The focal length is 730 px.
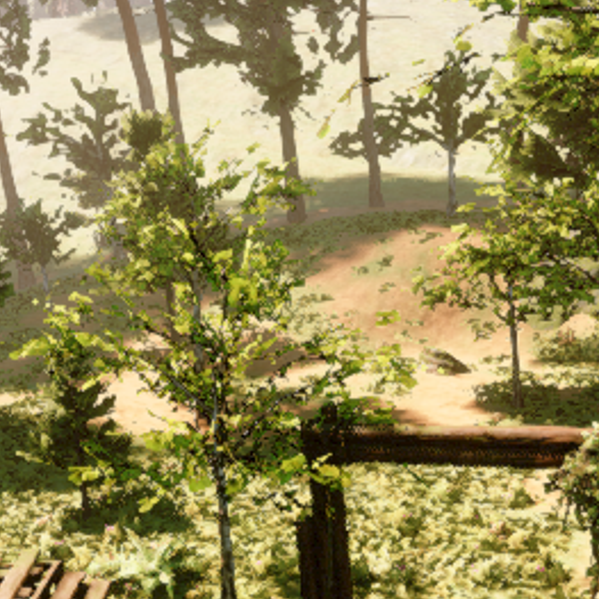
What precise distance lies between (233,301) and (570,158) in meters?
29.3

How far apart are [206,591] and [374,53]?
74.2 m

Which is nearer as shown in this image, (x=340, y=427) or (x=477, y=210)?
(x=340, y=427)

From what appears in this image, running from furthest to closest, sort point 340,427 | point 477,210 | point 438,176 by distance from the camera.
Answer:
point 438,176
point 477,210
point 340,427

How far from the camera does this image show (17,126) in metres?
67.3

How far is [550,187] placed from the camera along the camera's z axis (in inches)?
870

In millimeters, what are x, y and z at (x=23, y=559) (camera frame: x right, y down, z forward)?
(-3379, 3171, 8293)

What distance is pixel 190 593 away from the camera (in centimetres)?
1040

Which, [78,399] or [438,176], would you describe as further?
[438,176]

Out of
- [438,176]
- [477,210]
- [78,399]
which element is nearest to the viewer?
[78,399]

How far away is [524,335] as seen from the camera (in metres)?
28.6

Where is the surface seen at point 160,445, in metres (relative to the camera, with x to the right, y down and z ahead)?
(-1.42, 1.47, 7.06)

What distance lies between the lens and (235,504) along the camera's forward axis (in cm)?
1433

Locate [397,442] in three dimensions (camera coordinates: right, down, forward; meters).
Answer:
(1.00, 1.57, 7.93)

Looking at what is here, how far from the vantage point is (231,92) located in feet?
239

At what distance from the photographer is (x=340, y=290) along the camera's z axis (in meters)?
31.0

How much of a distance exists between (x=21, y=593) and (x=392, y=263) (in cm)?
2535

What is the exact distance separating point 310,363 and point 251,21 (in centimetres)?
2420

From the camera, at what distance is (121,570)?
10.4 meters

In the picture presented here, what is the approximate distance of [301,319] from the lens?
29481 millimetres

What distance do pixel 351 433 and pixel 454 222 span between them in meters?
27.8

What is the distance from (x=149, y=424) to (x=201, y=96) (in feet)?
192
